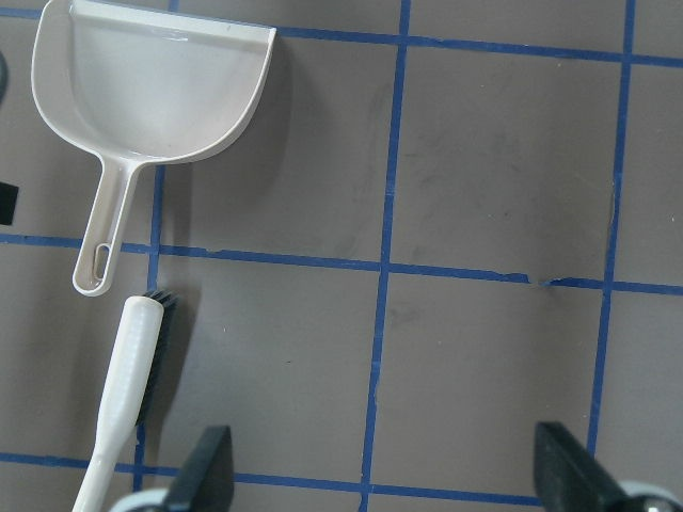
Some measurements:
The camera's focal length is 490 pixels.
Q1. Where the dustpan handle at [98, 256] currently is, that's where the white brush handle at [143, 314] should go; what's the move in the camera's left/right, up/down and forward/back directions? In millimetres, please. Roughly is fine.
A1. left 40, up 55, back 6

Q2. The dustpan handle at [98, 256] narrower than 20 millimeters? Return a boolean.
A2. false

